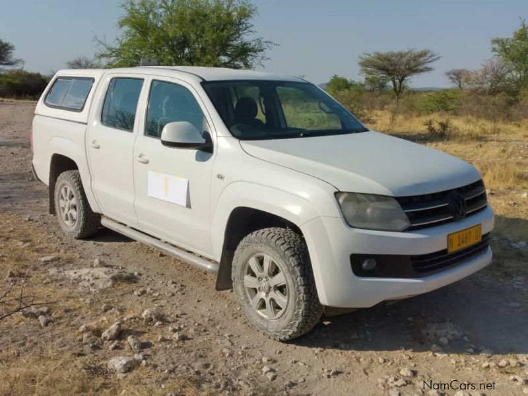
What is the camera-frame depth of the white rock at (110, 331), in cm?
345.1
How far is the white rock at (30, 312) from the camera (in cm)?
374.4
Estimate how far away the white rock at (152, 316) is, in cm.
376.8
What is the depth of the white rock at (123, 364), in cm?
309.6
